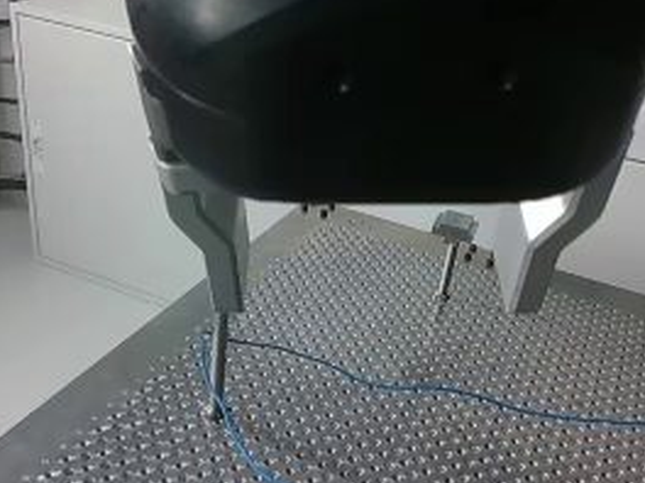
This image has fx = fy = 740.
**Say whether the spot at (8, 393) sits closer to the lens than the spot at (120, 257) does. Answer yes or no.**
Yes

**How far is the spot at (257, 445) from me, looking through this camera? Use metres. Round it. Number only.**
0.6

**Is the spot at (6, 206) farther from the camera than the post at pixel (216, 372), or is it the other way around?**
spot at (6, 206)

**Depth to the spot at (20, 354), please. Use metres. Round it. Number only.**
1.7

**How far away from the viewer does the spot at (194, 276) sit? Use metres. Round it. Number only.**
1.9

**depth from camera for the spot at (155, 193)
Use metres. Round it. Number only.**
1.8

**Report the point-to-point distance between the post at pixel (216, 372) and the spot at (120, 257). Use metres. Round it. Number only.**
1.4

